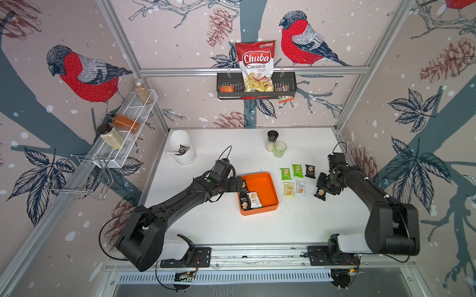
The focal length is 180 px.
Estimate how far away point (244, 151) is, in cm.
109.6
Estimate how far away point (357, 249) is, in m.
0.549
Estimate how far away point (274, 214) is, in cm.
86.1
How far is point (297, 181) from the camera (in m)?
0.959
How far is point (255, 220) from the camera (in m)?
0.847
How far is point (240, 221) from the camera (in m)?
0.852
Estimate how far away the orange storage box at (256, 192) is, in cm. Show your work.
True size ≈ 19.8 cm
Endpoints: (237, 196), (274, 189)
Size in the image = √((274 − 237)² + (196 − 189)²) = 38 px
Distance = focal length × true size / size in the image = 180 × 19.8 / 38 = 93.8 cm
